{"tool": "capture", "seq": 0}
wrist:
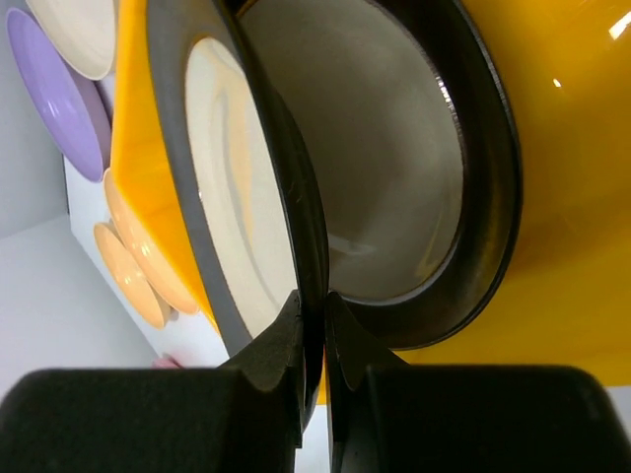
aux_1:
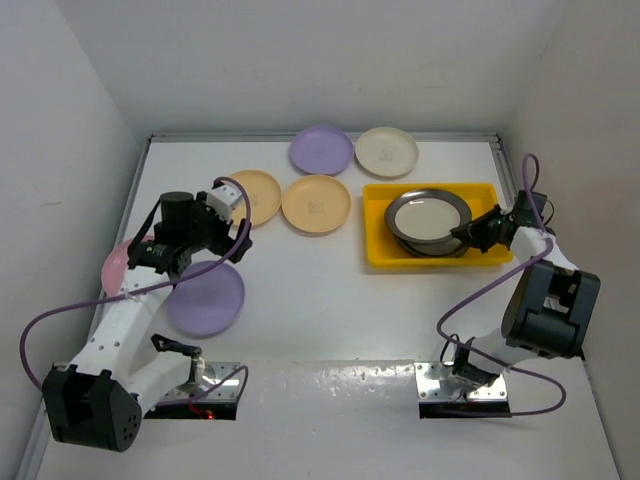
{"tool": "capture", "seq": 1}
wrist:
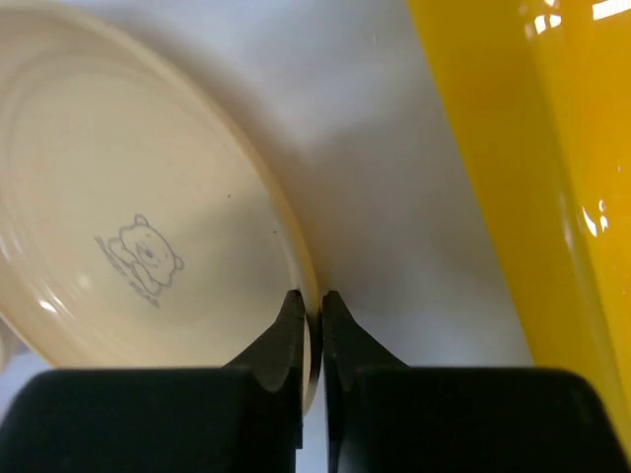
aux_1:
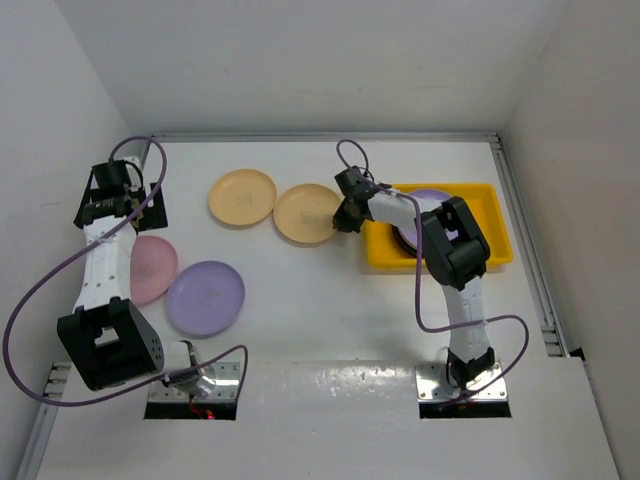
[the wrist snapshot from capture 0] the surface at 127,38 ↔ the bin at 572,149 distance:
221 millimetres
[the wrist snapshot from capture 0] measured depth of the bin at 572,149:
143 millimetres
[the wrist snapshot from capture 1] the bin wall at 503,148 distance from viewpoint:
103 millimetres
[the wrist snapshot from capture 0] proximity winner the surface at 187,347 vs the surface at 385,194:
The surface at 385,194
